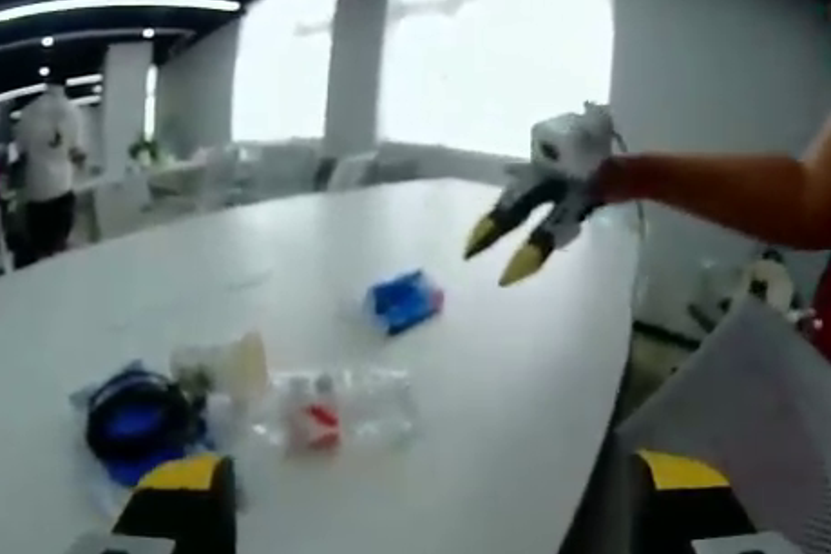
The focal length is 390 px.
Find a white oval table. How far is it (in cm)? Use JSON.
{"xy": [433, 415], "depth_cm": 35.2}
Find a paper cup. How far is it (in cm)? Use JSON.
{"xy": [225, 362], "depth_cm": 30.3}
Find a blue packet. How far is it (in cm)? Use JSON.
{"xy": [402, 301], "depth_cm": 53.5}
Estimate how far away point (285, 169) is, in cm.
252.6
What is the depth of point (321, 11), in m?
2.795
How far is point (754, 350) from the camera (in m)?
0.207
